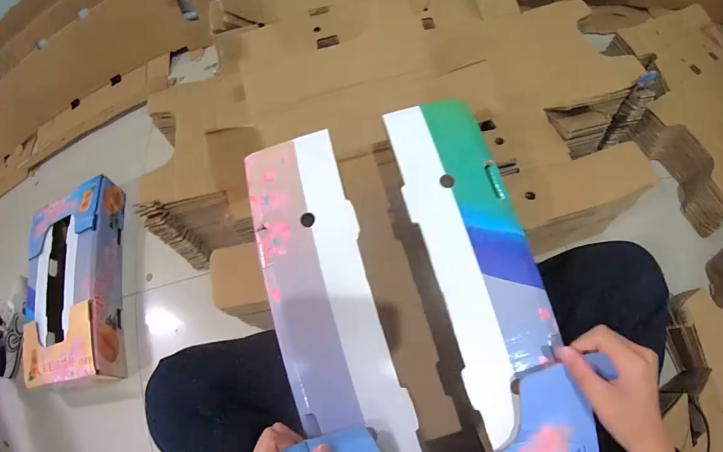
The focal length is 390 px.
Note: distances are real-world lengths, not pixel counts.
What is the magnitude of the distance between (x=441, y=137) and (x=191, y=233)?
1.373ft

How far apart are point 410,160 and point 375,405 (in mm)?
225

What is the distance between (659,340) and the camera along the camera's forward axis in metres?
0.321

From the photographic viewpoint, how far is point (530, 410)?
0.271m

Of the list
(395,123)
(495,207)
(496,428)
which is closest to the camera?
(496,428)

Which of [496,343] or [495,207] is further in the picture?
[495,207]

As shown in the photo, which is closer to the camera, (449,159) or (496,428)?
(496,428)

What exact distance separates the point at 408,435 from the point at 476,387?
0.072 m

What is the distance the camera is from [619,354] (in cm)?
23.5

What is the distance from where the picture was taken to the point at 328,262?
34.4 cm

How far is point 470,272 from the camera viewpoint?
1.069 feet

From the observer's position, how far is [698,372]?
39.9 centimetres

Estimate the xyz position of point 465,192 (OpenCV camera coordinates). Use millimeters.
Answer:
(97, -32, 353)

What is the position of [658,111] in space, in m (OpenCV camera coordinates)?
(0.649, -0.285, 0.653)

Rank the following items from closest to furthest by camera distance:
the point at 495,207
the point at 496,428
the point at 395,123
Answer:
the point at 496,428 → the point at 495,207 → the point at 395,123

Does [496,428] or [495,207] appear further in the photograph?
[495,207]

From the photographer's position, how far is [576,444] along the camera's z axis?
258 millimetres

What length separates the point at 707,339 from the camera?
420 millimetres

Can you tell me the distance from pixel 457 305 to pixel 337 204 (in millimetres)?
143

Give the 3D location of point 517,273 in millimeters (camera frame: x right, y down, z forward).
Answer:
(138, 41, 322)

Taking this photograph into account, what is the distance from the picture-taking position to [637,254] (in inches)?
14.36

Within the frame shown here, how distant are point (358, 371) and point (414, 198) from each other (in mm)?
162

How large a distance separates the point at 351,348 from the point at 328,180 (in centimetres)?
15.7
